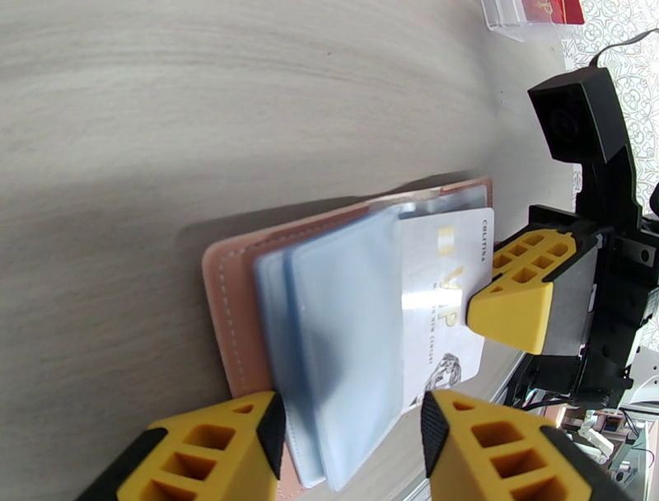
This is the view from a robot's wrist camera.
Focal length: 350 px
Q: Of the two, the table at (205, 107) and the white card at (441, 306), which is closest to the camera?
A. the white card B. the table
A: B
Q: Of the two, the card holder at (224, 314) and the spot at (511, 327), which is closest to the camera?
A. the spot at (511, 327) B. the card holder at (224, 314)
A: B
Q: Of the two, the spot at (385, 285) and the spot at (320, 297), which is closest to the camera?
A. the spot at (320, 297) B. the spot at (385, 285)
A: A
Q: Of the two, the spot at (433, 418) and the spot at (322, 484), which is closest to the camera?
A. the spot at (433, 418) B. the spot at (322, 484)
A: A
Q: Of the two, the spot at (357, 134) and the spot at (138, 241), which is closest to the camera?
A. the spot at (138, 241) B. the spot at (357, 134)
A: A
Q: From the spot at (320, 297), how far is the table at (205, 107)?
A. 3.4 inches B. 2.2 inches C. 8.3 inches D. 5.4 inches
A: B
